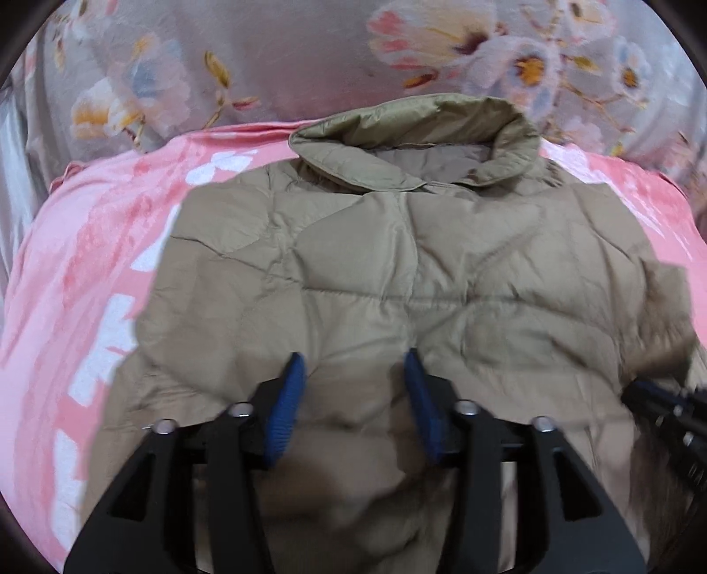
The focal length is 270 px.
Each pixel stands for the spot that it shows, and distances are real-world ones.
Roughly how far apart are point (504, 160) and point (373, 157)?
0.416ft

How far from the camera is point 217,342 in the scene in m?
0.132

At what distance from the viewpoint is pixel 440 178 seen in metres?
0.250

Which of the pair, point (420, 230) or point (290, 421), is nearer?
point (290, 421)

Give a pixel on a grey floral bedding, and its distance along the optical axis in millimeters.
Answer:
(309,57), 266 millimeters

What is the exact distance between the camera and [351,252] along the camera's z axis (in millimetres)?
156

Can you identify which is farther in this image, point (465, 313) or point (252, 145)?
point (252, 145)

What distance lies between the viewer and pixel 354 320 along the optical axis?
0.135 metres

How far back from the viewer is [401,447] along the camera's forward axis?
0.094 meters

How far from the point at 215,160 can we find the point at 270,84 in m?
0.141

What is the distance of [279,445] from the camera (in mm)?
70

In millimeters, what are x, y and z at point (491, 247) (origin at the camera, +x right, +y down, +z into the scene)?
(81, -23, 144)

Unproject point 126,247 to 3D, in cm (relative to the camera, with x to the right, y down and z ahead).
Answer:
(-27.9, -4.7, 24.6)

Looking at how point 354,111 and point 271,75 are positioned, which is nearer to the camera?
point 354,111

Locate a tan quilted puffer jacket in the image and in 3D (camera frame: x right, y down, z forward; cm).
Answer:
(397, 265), at (2.5, -1.2, 14.9)

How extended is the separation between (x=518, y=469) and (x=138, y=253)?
0.361 metres

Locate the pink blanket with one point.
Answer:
[88,273]

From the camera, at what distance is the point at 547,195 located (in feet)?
0.620

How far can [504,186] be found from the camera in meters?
0.224

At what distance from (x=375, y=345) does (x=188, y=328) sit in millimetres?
108
